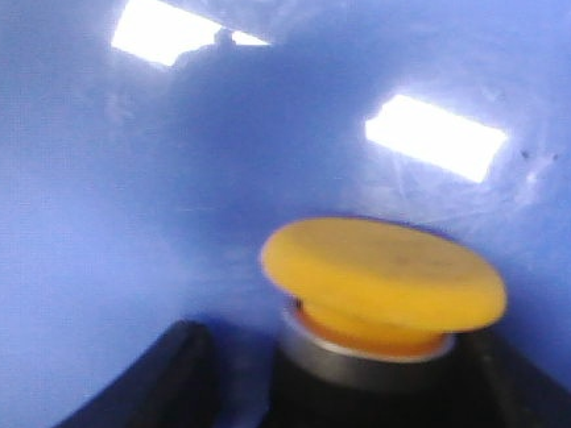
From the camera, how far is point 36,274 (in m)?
0.120

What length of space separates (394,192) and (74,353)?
0.215 ft

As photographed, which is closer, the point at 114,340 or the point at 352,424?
the point at 352,424

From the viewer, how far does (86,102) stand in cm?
11.3

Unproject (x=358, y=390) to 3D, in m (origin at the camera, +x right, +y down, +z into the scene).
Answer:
(0.011, 0.026, 0.095)

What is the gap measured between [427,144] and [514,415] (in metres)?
0.048

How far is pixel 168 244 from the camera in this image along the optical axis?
0.385ft

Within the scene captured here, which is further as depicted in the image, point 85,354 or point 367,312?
point 85,354

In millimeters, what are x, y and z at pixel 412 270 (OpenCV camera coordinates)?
(19, 9, 98)

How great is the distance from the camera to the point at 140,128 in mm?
114

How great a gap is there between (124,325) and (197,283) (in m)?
0.016

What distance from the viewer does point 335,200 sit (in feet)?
0.375

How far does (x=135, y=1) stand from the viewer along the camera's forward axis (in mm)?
110

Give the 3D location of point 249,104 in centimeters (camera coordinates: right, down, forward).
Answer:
(-0.6, -1.9, 11.2)

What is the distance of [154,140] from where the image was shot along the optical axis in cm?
11.4

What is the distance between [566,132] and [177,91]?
0.067m

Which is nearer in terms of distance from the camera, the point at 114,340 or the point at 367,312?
the point at 367,312

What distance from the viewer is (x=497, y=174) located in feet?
0.366

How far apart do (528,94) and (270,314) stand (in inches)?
2.34

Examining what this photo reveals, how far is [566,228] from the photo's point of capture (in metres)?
0.112
